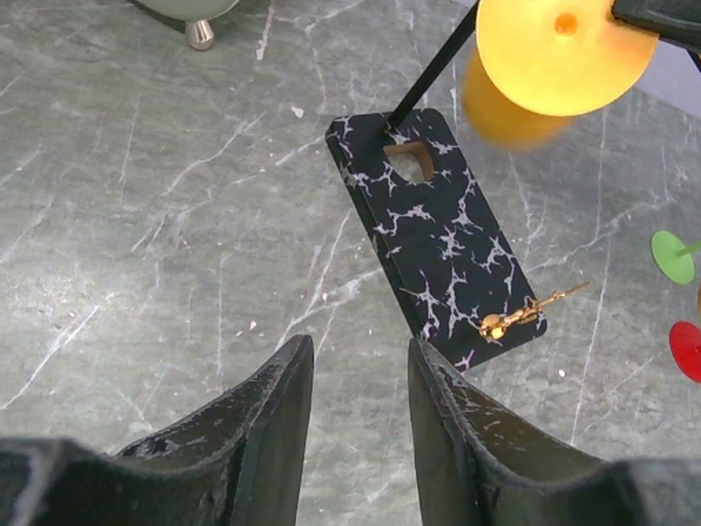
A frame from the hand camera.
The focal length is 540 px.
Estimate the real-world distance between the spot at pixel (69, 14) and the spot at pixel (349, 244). ~30.8cm
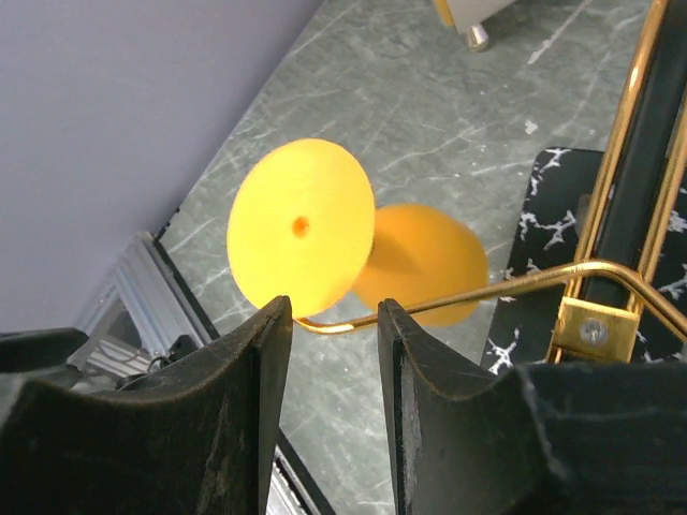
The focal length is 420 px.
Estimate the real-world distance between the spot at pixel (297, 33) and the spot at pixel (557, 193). ~41.3cm
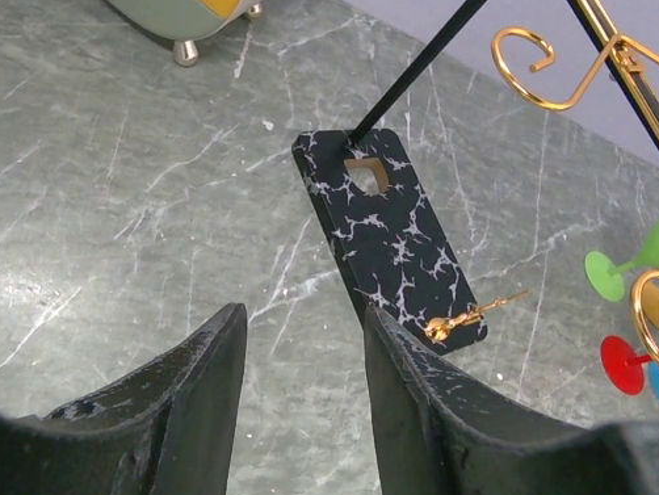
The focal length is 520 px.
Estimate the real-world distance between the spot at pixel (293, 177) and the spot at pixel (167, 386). ~45.7cm
